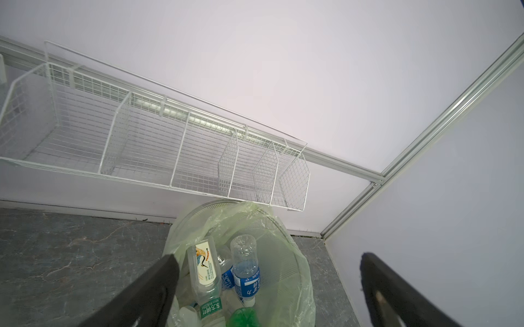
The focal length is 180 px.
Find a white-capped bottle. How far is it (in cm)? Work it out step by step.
Location: (246, 271)
Opposite edges: (233, 272), (259, 269)
Span in pixels = √((259 − 233)² + (272 − 269)²) = 26 px
Real span ≈ 6.0 cm
Depth = focal length × real span ÷ span in pixels = 180 × 6.0 ÷ 26 = 41.5 cm
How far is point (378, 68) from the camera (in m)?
0.475
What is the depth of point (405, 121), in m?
0.609
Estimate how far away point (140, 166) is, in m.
0.510
